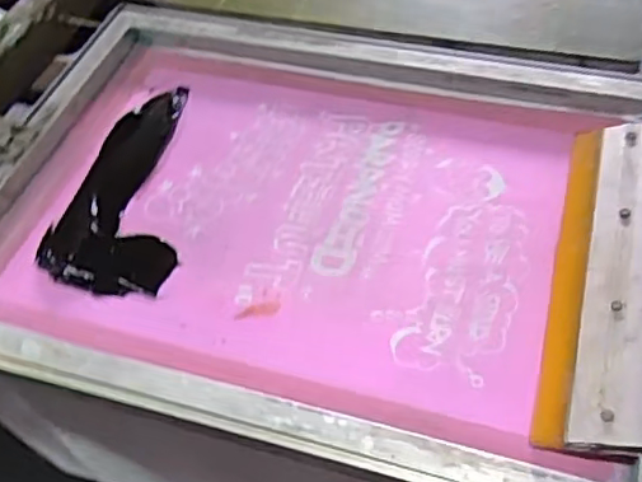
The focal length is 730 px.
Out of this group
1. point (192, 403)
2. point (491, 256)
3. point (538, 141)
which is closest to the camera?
point (192, 403)

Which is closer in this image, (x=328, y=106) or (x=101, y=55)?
(x=328, y=106)

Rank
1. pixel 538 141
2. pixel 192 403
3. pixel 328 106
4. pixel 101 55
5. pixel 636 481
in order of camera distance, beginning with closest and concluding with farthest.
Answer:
1. pixel 636 481
2. pixel 192 403
3. pixel 538 141
4. pixel 328 106
5. pixel 101 55

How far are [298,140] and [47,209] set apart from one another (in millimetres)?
254

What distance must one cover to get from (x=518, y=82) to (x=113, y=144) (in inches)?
17.01

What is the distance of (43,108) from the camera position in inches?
31.81

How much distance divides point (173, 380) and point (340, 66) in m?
0.41

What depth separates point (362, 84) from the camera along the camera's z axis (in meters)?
0.79

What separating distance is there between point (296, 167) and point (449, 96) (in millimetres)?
183

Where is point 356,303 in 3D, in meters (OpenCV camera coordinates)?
(0.032, 0.053, 0.617)

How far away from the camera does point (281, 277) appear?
646mm

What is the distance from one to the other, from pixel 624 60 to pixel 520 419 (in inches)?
17.49

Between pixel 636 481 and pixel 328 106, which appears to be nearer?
pixel 636 481

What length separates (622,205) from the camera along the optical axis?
60.8 centimetres

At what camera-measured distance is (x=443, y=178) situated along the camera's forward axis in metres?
0.70

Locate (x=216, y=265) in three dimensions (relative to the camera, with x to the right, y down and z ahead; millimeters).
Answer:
(-93, 22, 668)

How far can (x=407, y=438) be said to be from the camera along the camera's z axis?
514 millimetres

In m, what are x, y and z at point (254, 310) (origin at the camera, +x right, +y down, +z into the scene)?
(-0.055, 0.060, 0.627)

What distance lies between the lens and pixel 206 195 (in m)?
0.72

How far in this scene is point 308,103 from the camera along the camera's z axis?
794 millimetres

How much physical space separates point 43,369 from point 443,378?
0.32m

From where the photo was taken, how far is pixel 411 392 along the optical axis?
56.5cm

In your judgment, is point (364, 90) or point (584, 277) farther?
point (364, 90)
